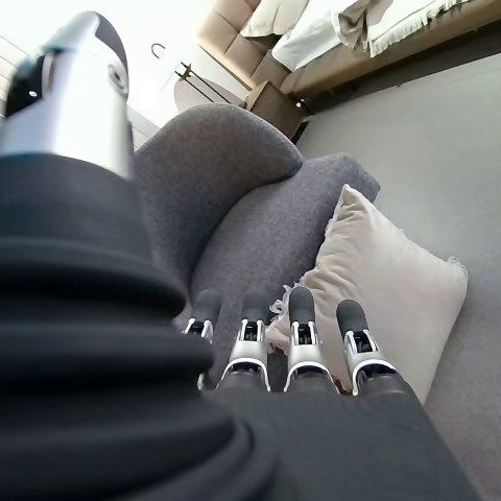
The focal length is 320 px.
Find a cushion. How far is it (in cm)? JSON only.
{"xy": [409, 291], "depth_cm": 69.9}
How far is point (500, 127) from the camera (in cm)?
102.8
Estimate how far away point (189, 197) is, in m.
1.250
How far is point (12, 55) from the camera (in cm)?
169.8
